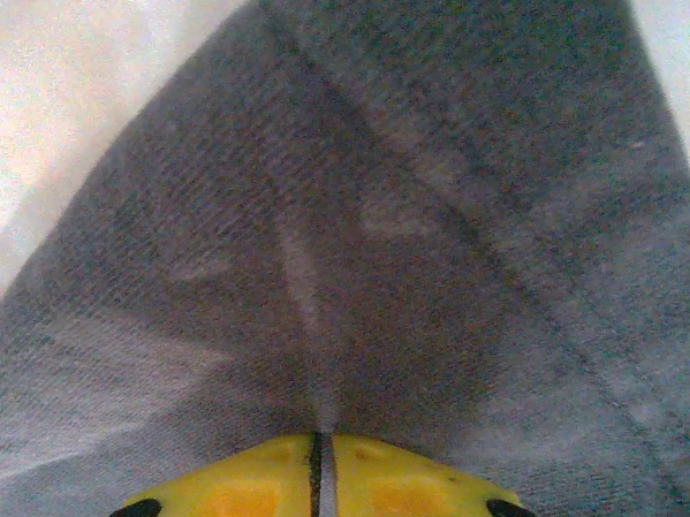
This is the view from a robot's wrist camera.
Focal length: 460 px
Question: how far is the grey cloth at 394,222 away from the gripper tips
Reply in plain English.
Answer: About 5.2 centimeters from the grey cloth at 394,222.

